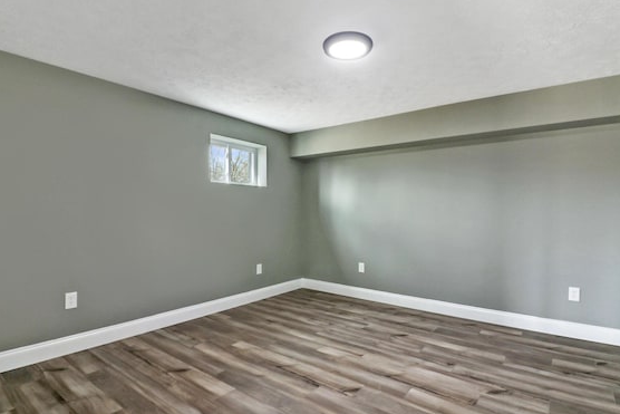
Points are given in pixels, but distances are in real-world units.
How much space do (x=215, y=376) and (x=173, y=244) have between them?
155 cm

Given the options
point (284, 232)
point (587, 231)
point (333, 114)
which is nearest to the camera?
point (587, 231)

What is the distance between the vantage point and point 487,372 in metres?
2.22

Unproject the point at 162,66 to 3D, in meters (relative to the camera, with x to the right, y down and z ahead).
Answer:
(-1.14, -1.08, 2.54)

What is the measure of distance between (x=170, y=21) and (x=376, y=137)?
8.13 ft

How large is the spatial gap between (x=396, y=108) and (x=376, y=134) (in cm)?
43

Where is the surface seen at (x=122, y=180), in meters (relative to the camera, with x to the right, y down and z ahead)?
(-1.69, -0.24, 2.95)

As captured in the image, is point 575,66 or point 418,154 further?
point 418,154

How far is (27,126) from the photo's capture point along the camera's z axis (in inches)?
96.6

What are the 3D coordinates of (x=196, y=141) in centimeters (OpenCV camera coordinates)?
(-122, -71, 353)

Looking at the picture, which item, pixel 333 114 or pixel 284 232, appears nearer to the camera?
pixel 333 114

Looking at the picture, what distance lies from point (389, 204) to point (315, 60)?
218cm

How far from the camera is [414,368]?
2282mm

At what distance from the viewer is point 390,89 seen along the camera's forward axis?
292cm

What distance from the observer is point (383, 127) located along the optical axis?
3.76m

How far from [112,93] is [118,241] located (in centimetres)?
131

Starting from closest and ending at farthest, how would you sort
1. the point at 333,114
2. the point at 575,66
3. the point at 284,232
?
the point at 575,66, the point at 333,114, the point at 284,232

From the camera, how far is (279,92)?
302 cm

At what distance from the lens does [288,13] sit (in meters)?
1.85

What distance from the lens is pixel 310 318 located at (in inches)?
135

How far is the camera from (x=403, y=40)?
2.10 meters

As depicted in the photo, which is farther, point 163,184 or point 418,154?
point 418,154

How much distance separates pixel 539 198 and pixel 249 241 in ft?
10.6
